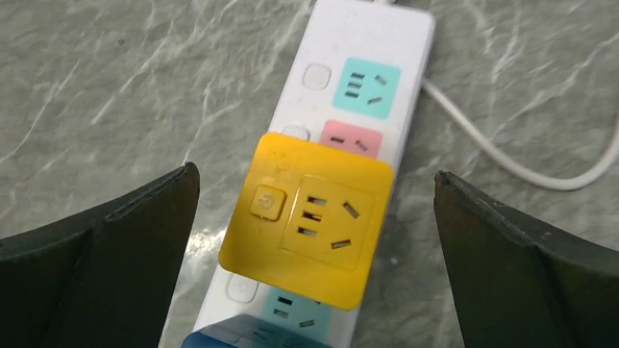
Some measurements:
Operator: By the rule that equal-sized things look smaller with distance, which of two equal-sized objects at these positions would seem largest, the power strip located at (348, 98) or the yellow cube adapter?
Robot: The yellow cube adapter.
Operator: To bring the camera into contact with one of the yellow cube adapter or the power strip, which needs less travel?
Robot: The yellow cube adapter.
